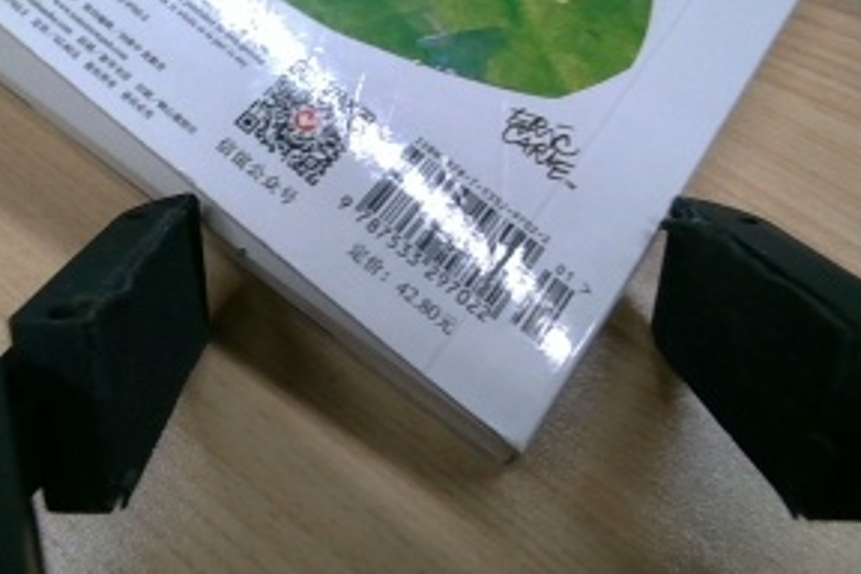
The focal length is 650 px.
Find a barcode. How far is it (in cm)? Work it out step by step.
Position in the image: (467, 237)
Edge pixels: (382, 176), (519, 283)
Span in the image = sqrt((519 - 382)**2 + (283 - 176)**2) = 174 px
Actual span ~ 2.5 cm
Distance = focal length * actual span / span in the image = 650 * 2.5 / 174 = 9.3 cm
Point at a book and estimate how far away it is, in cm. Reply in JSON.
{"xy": [423, 55], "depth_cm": 10.2}
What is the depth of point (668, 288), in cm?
8.6
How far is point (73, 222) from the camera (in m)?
0.114
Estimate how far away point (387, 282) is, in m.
0.090
